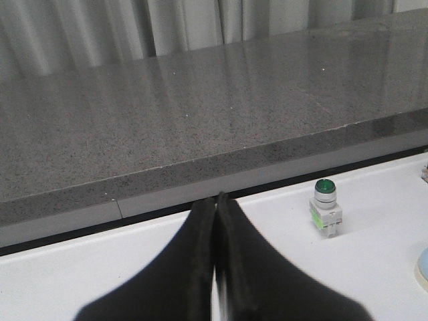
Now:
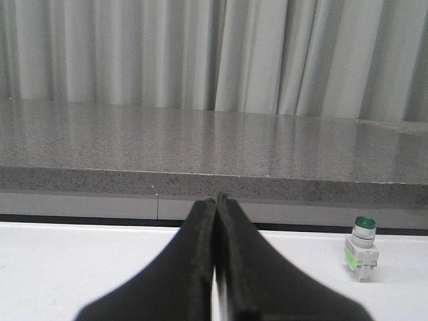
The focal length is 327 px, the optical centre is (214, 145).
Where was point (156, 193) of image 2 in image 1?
[112, 198]
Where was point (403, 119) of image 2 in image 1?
[352, 17]
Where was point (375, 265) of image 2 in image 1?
[340, 221]
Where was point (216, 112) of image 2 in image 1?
[158, 59]
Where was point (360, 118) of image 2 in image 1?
[309, 28]
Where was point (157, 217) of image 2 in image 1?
[121, 216]
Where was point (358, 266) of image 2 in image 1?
[324, 226]
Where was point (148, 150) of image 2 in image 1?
[92, 145]
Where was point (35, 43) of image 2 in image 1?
out of view
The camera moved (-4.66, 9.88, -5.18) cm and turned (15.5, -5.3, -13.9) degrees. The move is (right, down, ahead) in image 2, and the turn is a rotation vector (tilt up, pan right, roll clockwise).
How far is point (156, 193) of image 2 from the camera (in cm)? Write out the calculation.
Same point in image 1: (112, 198)
Lens distortion: small
With the camera's turn undone = (112, 198) rotated by (-15.5, 5.3, 13.9) degrees = (117, 267)
Parallax in y = 267 - 193 = 74 px
Pixels from centre = 267 - 145 = 122 px
Depth = (focal length * move down - pixels from centre * move ahead) / parallax = (327 * 9.88 - 122 * (-5.18)) / 74 = (3230.76 - (-631.96)) / 74 = 3862.72 / 74 = 52.2 cm
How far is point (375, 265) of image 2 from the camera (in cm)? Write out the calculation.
Same point in image 1: (340, 221)
Lens distortion: small
With the camera's turn undone = (340, 221) rotated by (-15.5, 5.3, 13.9) degrees = (357, 367)
Parallax in y = 367 - 265 = 102 px
Pixels from centre = 367 - 145 = 222 px
Depth = (focal length * move down - pixels from centre * move ahead) / parallax = (327 * 9.88 - 222 * (-5.18)) / 102 = (3230.76 - (-1149.96)) / 102 = 4380.72 / 102 = 42.9 cm
